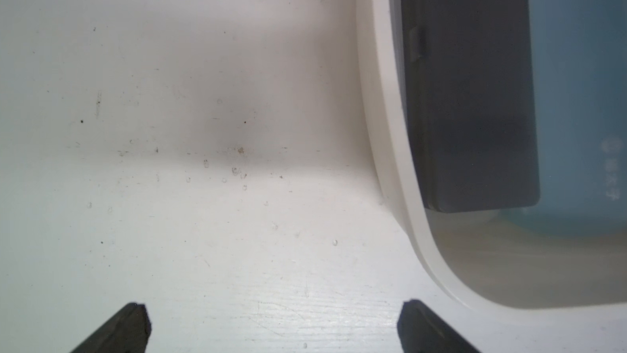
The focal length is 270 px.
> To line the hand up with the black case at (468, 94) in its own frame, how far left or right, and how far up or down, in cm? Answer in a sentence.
Aligning the claw with the black case at (468, 94) in the tool frame takes 11.8cm right and 5.0cm up.
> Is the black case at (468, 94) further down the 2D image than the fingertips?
No.
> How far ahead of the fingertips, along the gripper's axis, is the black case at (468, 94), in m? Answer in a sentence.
Moving straight along its axis, the tool tip reaches the level of the black case at (468, 94) after 0.101m.
